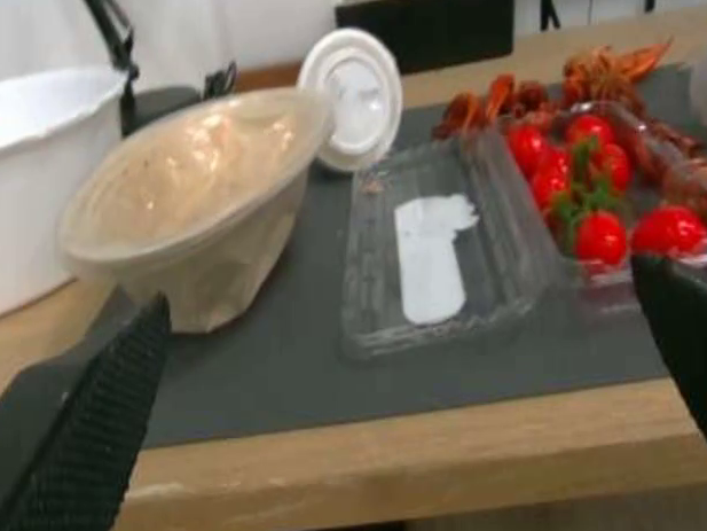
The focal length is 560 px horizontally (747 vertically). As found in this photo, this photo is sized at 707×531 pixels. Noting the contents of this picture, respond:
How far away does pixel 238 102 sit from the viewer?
1.427 ft

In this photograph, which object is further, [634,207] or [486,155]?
[486,155]

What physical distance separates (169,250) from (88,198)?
0.106m

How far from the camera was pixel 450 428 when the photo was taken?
0.245 meters

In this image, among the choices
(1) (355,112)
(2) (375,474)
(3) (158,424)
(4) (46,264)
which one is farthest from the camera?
(1) (355,112)

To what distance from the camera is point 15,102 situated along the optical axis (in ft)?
1.684

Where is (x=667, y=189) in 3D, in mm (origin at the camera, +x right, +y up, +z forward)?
(187, 34, 334)

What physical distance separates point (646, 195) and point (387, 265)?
0.164 metres

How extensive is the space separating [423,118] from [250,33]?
0.327m

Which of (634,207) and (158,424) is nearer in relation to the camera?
(158,424)

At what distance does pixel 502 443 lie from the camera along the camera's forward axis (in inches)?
9.26

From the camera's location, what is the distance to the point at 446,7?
705 millimetres

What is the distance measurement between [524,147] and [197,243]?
25.4 centimetres

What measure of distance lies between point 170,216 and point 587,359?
267mm

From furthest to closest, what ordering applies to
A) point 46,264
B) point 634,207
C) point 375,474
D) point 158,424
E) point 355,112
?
point 355,112 > point 46,264 > point 634,207 > point 158,424 > point 375,474

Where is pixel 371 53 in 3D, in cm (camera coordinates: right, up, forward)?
(1.5, 13.3, 46.5)

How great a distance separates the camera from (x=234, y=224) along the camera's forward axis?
0.274m

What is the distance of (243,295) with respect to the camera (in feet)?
1.081

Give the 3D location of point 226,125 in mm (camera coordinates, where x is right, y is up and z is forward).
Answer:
(-99, 81, 429)

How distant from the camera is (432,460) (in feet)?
0.768

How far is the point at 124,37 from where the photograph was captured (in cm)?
68.2

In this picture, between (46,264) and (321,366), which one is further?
(46,264)

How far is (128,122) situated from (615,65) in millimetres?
541
